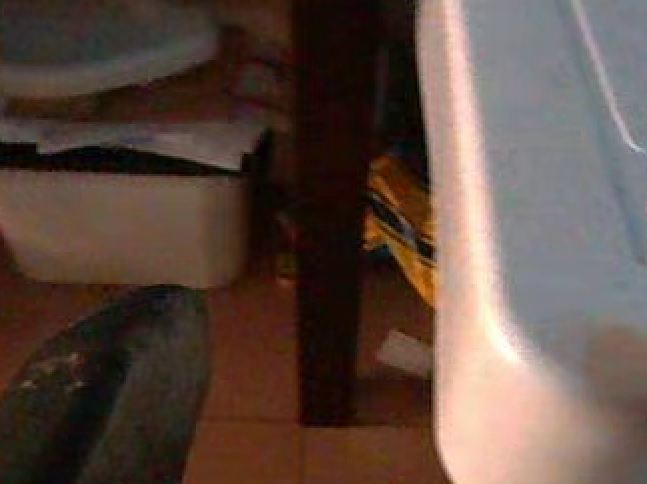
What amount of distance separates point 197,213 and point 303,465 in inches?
11.89

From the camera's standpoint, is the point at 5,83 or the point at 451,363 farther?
the point at 5,83

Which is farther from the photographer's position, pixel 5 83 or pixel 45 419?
pixel 5 83

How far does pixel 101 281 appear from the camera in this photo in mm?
1027

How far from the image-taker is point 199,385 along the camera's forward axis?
0.329ft

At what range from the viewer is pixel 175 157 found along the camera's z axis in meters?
0.902

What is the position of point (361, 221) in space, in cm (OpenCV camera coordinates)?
(3.3, -1.8, 69.9)

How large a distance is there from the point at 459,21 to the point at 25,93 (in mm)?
776

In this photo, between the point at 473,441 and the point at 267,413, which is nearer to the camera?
the point at 473,441

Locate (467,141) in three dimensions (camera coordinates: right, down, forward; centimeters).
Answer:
(3.0, -2.1, 16.7)

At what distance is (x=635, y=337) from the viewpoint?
0.125 m

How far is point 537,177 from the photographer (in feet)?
0.508

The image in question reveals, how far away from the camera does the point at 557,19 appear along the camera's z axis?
7.83 inches

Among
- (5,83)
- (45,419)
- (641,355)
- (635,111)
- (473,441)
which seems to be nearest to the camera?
(45,419)

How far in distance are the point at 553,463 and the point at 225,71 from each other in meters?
0.855

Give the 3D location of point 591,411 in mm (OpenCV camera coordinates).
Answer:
(40, 25, 119)

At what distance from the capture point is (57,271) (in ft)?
3.340

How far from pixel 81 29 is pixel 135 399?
0.924 meters

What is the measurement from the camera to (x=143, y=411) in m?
0.079

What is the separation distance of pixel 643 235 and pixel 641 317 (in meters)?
0.020

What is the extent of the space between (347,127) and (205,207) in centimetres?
34.5

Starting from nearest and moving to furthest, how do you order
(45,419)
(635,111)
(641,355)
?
(45,419) < (641,355) < (635,111)

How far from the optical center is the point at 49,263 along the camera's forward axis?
100.6cm
